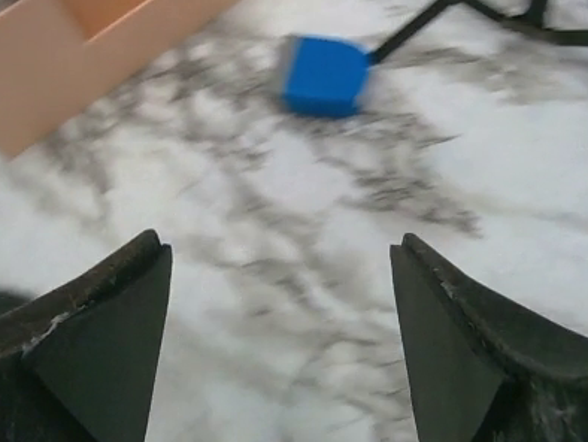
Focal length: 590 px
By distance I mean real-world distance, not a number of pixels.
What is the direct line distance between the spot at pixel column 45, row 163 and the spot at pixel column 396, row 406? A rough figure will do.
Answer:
24 cm or so.
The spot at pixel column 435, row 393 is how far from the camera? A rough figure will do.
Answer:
Roughly 10 cm from the viewpoint.
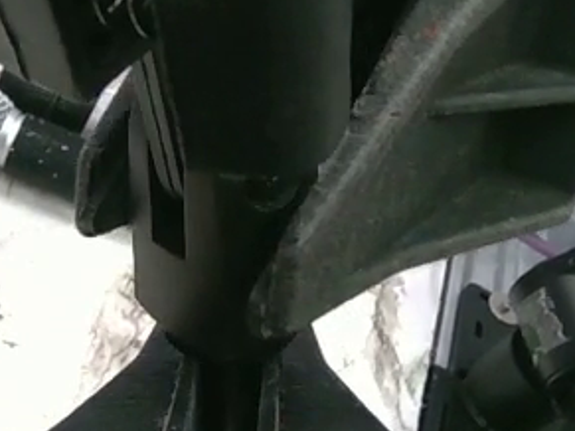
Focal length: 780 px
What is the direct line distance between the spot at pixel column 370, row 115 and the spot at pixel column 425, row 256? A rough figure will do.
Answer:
3 cm or so.
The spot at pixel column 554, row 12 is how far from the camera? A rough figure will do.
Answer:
Roughly 12 cm from the viewpoint.
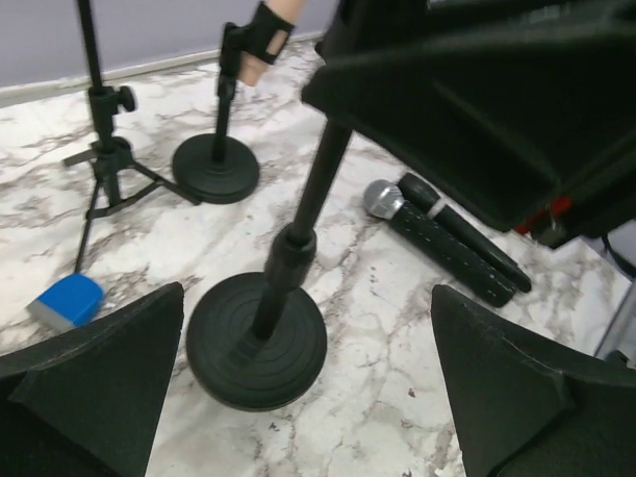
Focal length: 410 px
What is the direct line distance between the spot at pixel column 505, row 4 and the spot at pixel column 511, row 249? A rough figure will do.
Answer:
55 cm or so.
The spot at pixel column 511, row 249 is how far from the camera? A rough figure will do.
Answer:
Roughly 61 cm from the viewpoint.
